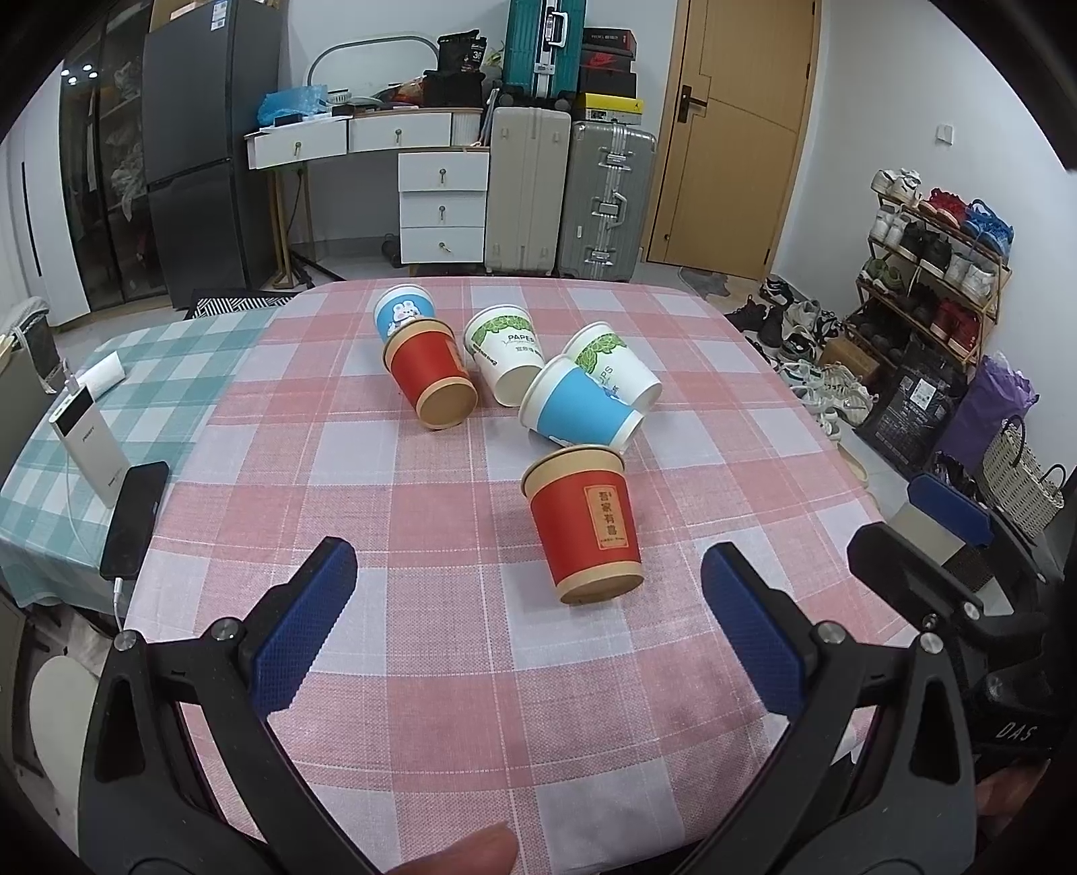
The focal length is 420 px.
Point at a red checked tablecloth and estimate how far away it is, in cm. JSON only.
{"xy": [430, 674], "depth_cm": 21.2}
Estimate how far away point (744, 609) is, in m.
0.086
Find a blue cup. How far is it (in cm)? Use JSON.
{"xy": [579, 406], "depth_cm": 32.7}
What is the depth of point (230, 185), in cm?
125.3
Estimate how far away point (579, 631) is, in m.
0.243
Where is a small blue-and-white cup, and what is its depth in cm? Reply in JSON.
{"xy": [402, 311], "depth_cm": 41.3}
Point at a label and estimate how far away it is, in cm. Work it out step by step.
Pixel: (607, 517)
Endpoints: (599, 485), (615, 548)
Size in the image = sqrt((615 - 599)^2 + (548 - 485)^2) = 65 px
Real size: about 4.0 cm
Depth = focal length * real size / size in the image = 420 * 4.0 / 65 = 25.8 cm
